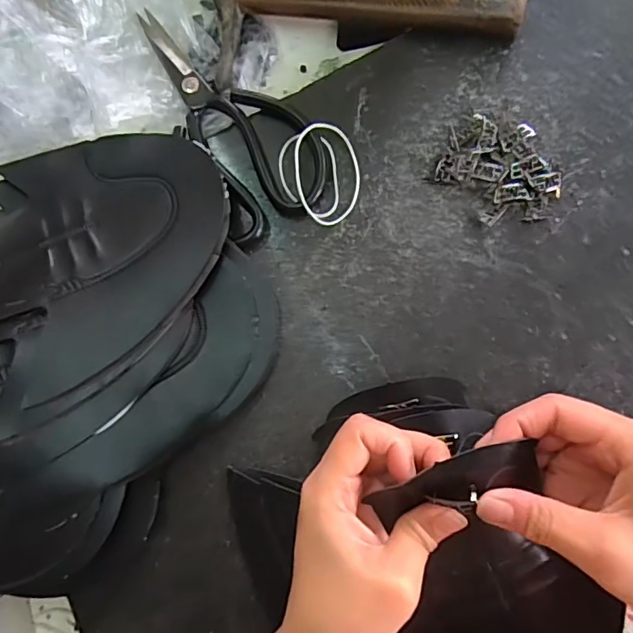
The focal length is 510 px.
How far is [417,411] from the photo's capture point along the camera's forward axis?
1.028 feet

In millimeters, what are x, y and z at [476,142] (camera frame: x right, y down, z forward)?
(105, -114, 336)

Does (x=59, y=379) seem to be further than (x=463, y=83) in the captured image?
No

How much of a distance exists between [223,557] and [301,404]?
0.11m

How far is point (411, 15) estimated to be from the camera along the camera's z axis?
0.34m

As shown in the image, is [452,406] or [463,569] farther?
[452,406]

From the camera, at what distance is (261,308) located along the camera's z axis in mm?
335

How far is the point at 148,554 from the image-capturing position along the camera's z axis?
32.0cm

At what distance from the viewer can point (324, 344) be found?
33.3cm

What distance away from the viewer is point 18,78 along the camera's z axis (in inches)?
12.99

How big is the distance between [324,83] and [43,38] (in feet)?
0.59

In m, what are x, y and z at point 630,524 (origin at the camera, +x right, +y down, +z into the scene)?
(0.128, 0.085, 0.209)

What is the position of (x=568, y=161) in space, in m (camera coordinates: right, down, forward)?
(0.164, -0.101, 0.334)

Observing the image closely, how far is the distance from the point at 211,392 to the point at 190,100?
0.20 m

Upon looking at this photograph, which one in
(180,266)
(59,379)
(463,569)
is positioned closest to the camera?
(463,569)

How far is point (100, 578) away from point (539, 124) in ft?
1.33

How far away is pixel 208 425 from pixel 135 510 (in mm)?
66

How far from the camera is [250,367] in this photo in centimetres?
32.8

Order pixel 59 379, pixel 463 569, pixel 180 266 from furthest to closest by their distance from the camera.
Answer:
pixel 180 266 > pixel 59 379 > pixel 463 569

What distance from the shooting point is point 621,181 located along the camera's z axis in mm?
328

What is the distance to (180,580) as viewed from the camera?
323 mm

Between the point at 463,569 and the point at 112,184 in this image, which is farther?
the point at 112,184

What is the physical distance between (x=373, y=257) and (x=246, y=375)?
0.11 meters
